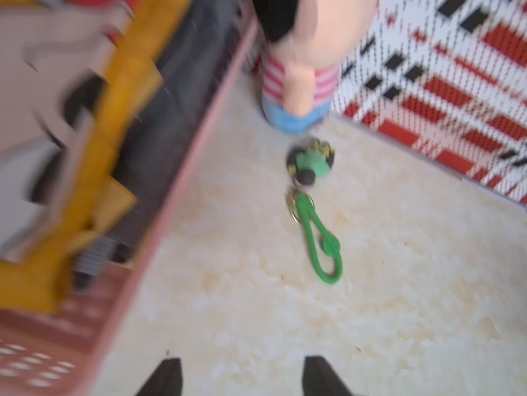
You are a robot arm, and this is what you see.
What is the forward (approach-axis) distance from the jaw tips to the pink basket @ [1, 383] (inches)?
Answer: 0.4 inches
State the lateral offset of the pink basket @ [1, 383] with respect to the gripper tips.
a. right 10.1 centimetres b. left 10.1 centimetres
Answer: b
